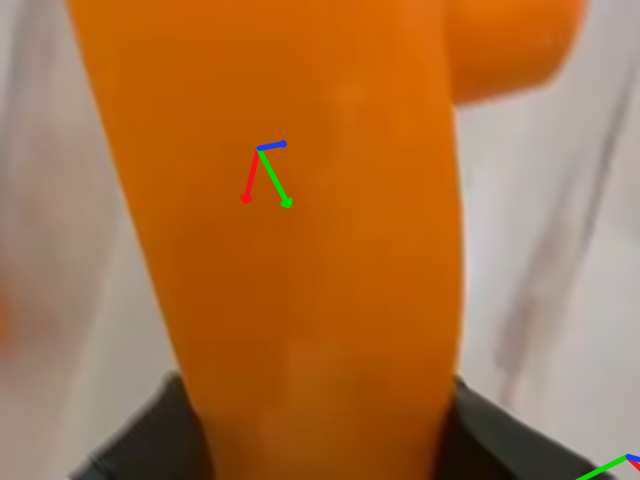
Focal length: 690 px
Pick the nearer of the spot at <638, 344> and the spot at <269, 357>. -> the spot at <269, 357>
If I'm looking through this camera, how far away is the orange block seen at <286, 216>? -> approx. 8 centimeters
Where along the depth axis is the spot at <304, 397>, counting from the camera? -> approx. 9 centimeters
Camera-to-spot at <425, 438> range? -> approx. 9 centimeters
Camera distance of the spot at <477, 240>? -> approx. 27 centimeters
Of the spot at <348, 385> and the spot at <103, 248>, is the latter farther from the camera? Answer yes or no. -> yes
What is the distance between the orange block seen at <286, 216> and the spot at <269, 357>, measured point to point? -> approx. 2 centimeters
